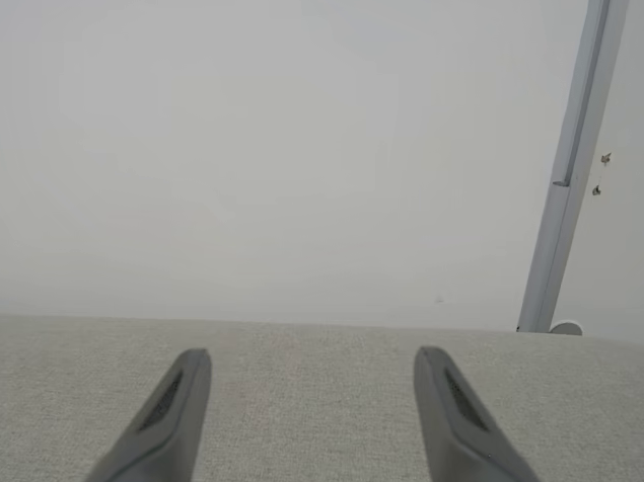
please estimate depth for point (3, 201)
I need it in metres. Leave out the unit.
0.559

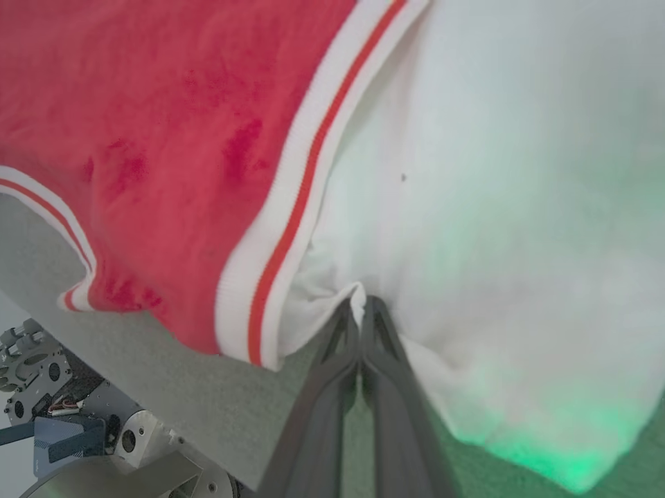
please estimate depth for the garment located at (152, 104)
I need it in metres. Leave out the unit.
0.134

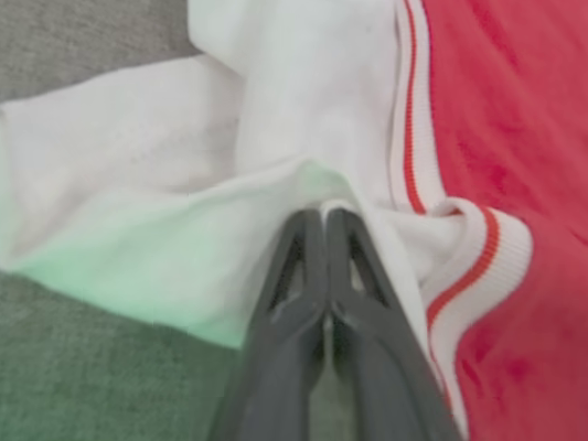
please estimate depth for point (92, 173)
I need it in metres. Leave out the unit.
0.099

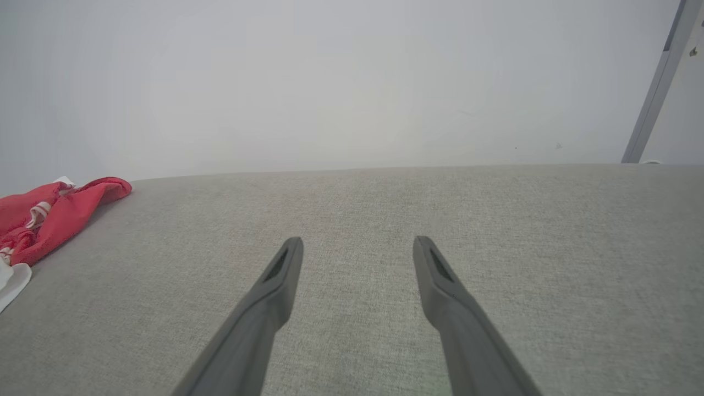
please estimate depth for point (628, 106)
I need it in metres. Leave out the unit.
0.393

